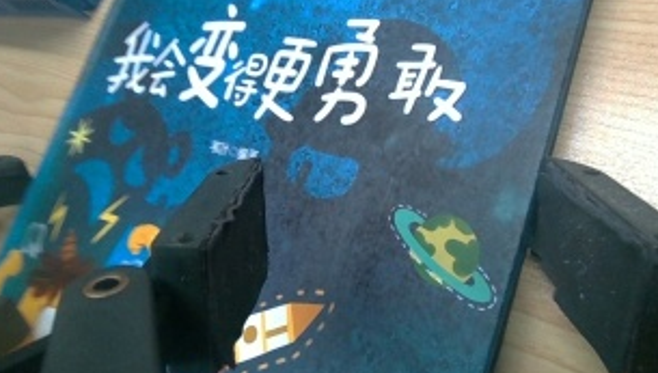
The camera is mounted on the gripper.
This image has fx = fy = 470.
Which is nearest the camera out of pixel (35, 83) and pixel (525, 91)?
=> Pixel (525, 91) is in front.
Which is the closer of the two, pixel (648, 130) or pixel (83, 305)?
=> Pixel (83, 305) is nearer the lens.
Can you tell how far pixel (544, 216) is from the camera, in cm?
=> Approximately 8.5cm.
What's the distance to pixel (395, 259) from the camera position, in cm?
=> Approximately 9.9cm.
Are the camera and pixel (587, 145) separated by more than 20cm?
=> no
